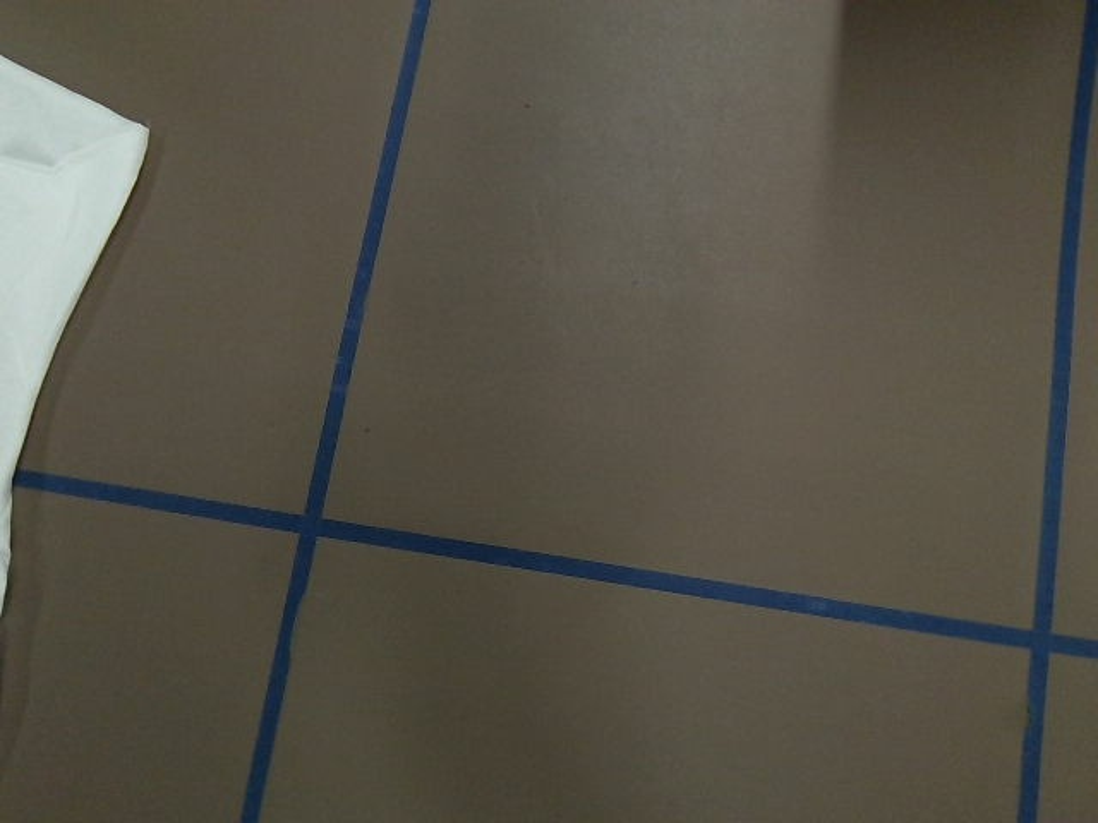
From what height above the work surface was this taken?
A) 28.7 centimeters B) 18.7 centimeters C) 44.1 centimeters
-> C
